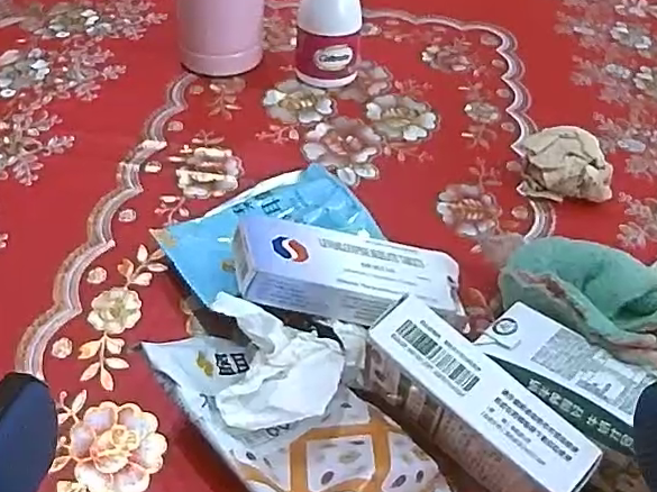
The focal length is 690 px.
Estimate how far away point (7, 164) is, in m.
0.425
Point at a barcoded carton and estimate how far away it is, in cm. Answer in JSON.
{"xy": [468, 418], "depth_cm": 24.6}
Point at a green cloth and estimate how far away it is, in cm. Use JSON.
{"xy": [592, 300], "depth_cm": 29.5}
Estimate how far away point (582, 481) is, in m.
0.230
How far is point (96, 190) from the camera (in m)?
0.413
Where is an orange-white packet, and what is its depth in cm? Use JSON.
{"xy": [345, 474], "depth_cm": 24.2}
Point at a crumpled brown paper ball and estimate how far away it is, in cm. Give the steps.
Location: (566, 165)
Endpoints: (566, 126), (566, 200)
Size in the image = 200 - 126 = 74 px
Real size ≈ 4.8 cm
Depth = focal length · real size / size in the image = 690 · 4.8 / 74 = 44.8 cm
